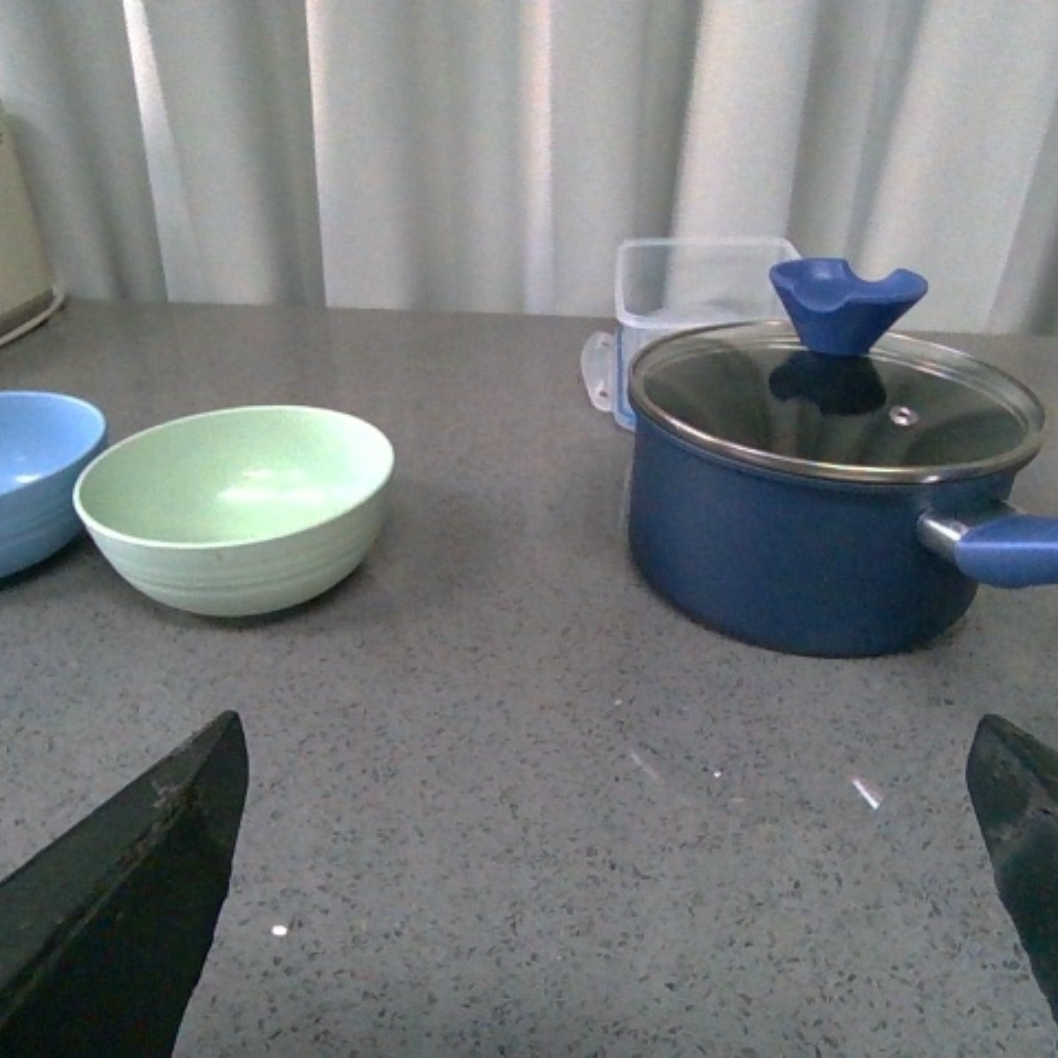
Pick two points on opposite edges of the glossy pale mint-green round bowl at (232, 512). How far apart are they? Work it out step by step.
Real size: about 12.3 cm
Edge pixels: (78, 511), (382, 511)
Size in pixels = 382 - 78 = 304 px
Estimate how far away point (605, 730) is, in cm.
31.8
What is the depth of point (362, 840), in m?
0.276
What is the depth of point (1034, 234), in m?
0.694
